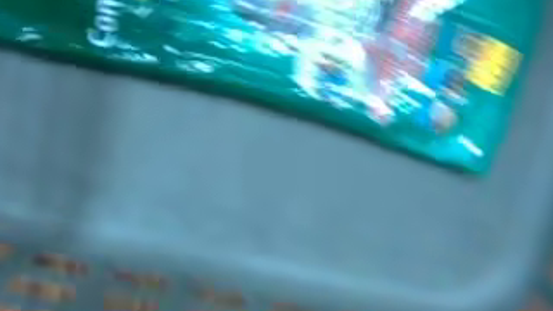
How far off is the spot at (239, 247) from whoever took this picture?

~27.8 cm

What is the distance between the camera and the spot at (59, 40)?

~26.1 cm

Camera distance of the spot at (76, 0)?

~26.1 cm

